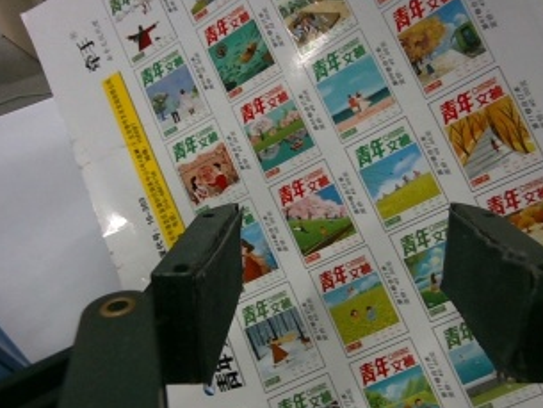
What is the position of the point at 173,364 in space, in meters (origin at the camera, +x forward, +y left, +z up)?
(0.068, 0.016, -0.027)

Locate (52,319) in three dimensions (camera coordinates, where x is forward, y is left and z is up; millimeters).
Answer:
(226, 120, -64)

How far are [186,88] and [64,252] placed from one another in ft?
0.474

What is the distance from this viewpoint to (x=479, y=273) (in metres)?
0.079

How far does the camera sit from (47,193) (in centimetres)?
29.0

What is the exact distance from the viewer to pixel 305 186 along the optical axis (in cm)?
16.1

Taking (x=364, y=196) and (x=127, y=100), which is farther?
(x=127, y=100)

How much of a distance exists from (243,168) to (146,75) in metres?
0.065

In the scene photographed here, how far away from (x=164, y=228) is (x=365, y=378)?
10.9 cm

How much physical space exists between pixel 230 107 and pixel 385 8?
0.076m

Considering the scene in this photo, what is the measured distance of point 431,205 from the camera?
5.66 inches

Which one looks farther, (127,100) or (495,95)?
(127,100)

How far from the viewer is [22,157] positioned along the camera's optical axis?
0.314 meters

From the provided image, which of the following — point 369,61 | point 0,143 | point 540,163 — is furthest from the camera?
point 0,143

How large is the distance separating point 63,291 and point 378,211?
19.1cm

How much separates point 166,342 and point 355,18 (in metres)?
0.140

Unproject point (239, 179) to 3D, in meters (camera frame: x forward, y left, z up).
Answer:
(0.171, 0.013, 0.011)

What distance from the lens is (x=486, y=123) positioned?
13.6 centimetres

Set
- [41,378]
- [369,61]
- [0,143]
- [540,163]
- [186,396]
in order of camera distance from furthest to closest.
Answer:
1. [0,143]
2. [186,396]
3. [369,61]
4. [540,163]
5. [41,378]

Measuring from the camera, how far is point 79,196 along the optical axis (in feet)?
0.948

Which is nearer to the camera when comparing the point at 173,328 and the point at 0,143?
the point at 173,328

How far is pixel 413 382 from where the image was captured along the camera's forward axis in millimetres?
148

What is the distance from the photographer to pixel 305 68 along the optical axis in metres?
0.160
